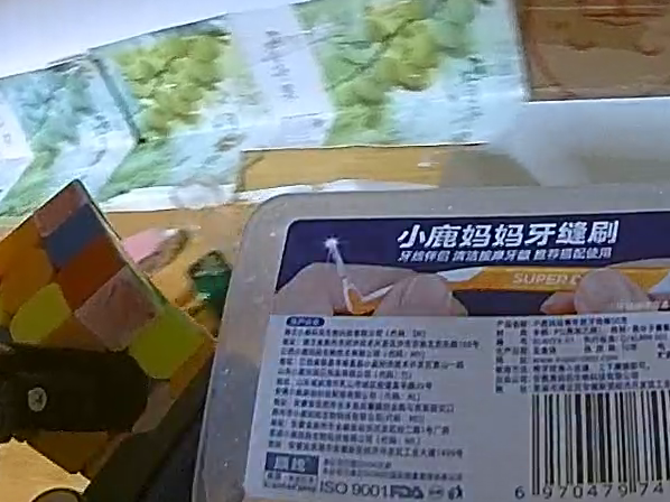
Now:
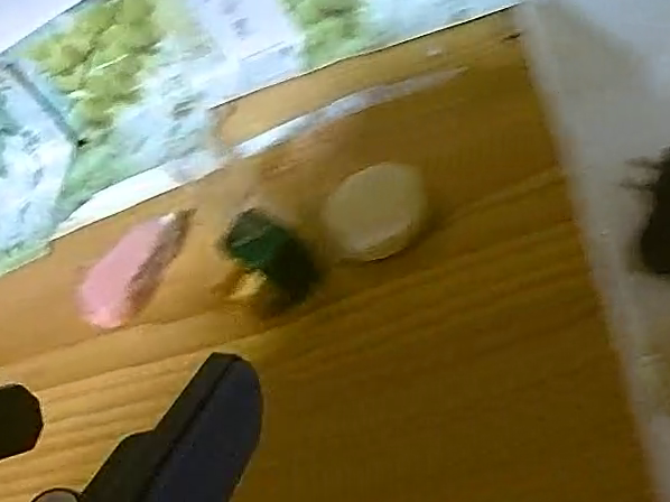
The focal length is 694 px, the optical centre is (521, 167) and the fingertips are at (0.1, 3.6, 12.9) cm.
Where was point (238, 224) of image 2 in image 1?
[206, 258]
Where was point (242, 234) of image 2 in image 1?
[204, 268]
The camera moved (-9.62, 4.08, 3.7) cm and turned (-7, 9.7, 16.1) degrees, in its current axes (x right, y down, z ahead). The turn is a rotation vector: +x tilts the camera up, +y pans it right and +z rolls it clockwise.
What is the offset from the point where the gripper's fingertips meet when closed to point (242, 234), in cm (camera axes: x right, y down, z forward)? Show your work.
In image 1: (204, 268)
Lens distortion: too large to triangulate
Estimated depth ≈ 30.5 cm
Right of the camera ≈ -13.0 cm
Down from the camera ≈ 3.2 cm
Offset = (right, down, depth) − fingertips = (-13.0, 3.2, 30.5) − (0.1, 3.6, 12.9) = (-13.1, -0.4, 17.6) cm
If I closed now, would that point be between the fingertips? no
